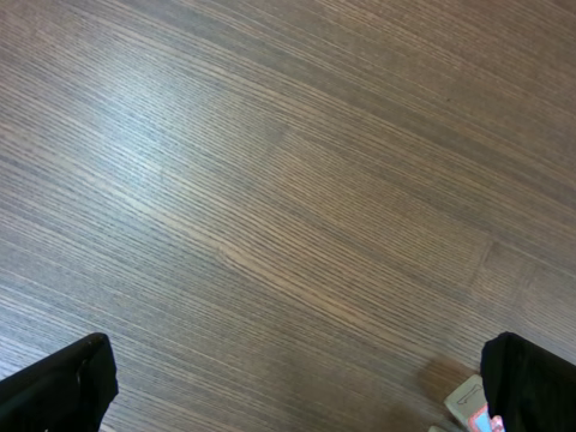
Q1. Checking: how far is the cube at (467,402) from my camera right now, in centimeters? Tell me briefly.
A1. The estimated depth of the cube at (467,402) from the camera is 23.8 centimeters.

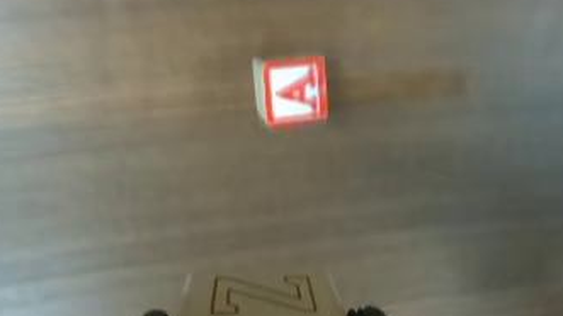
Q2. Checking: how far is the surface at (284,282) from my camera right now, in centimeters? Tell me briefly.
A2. The estimated depth of the surface at (284,282) from the camera is 10.0 centimeters.

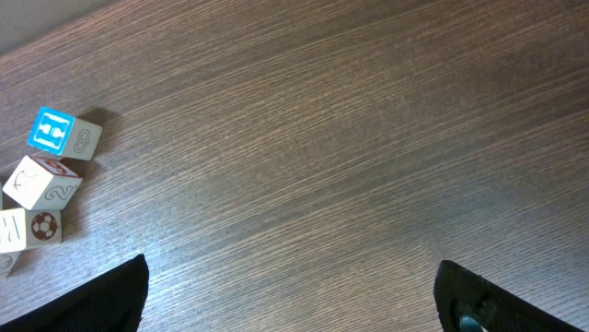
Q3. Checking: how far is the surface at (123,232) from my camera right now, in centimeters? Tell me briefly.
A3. The estimated depth of the surface at (123,232) from the camera is 23.4 centimeters.

